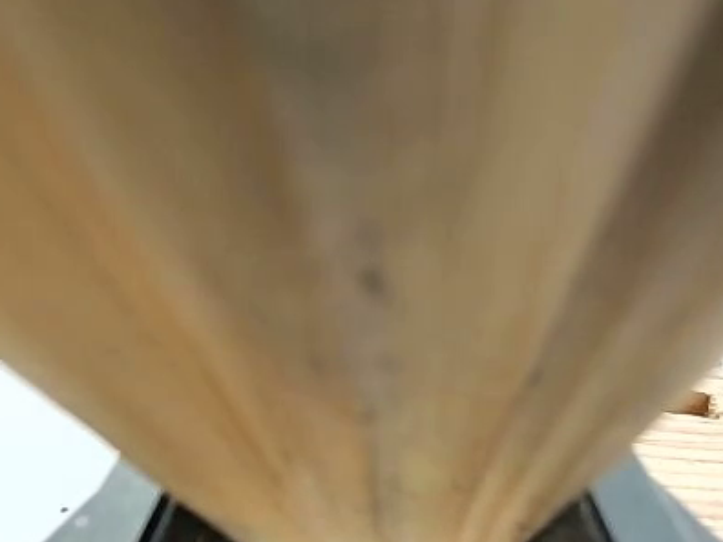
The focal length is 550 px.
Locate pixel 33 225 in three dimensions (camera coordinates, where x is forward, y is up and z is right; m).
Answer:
(0.048, 0.003, -0.026)

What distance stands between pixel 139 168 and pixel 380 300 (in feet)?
0.070

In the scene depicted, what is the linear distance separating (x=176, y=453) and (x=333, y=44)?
41 millimetres

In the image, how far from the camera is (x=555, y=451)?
0.057 meters

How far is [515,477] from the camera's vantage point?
59mm

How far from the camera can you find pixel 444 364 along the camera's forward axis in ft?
0.161

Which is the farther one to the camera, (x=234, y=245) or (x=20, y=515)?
(x=20, y=515)

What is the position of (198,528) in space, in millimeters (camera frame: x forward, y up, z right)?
(66, -32, -20)

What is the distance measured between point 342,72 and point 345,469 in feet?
0.125

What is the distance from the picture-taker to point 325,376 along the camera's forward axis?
5.0cm

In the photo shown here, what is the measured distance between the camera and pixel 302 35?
4.4cm

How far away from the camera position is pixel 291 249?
46mm

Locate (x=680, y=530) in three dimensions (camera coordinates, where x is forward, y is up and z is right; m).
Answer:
(0.056, -0.028, 0.035)

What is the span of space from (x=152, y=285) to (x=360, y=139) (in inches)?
0.82

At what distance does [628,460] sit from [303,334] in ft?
0.151

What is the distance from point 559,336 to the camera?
0.048 meters

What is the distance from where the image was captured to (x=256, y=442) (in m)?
0.056

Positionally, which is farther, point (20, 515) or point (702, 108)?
point (20, 515)

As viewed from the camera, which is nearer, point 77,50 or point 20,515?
point 77,50

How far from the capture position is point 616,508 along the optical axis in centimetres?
5.8

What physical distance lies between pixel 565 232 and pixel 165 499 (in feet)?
0.173
